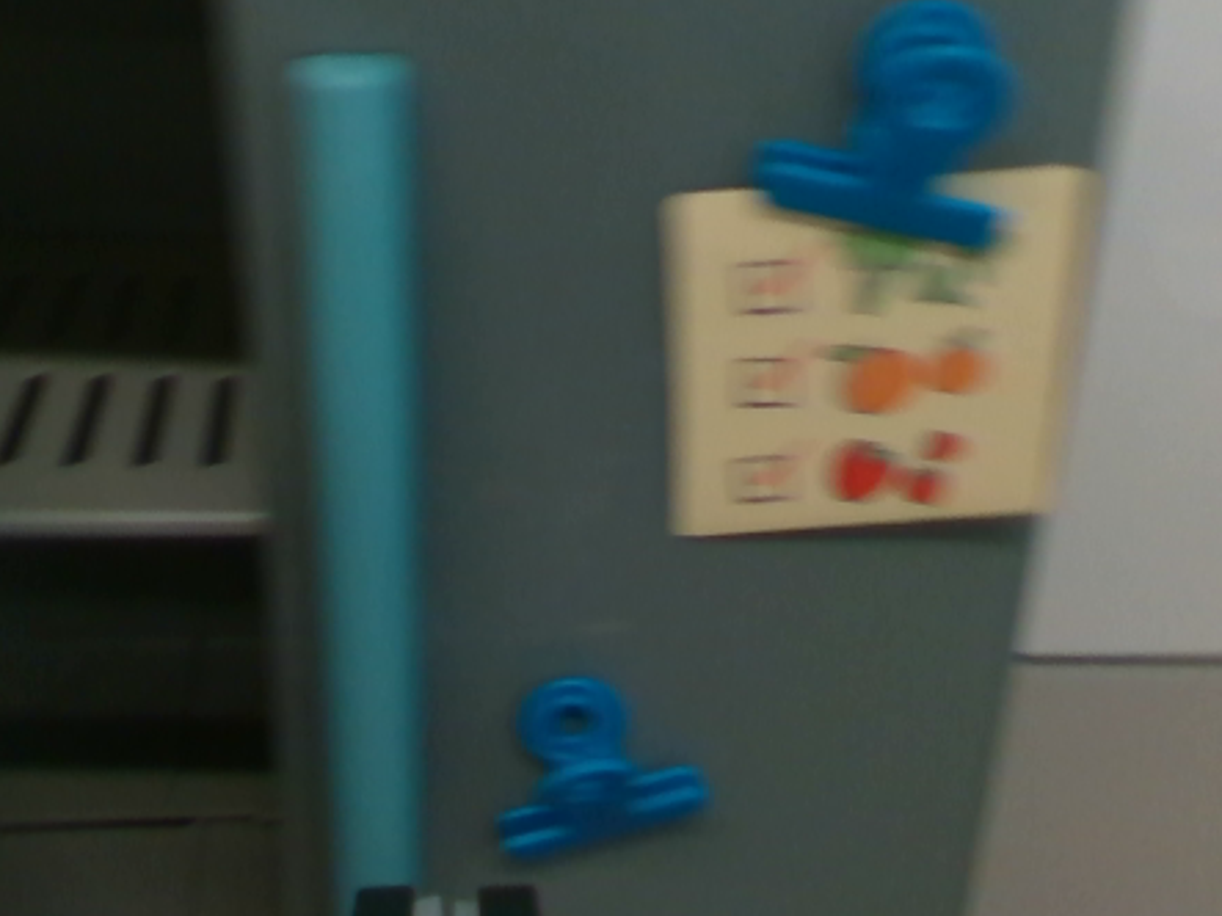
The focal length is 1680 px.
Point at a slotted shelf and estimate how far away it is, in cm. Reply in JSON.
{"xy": [17, 423], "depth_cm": 42.2}
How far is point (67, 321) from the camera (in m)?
0.49
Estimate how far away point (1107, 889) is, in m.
0.63
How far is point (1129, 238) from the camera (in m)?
0.61
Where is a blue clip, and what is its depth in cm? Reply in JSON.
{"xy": [900, 133], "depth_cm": 31.9}
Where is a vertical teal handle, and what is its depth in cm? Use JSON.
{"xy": [357, 437], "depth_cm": 33.3}
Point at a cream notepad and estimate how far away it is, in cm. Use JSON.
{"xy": [873, 354], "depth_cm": 35.0}
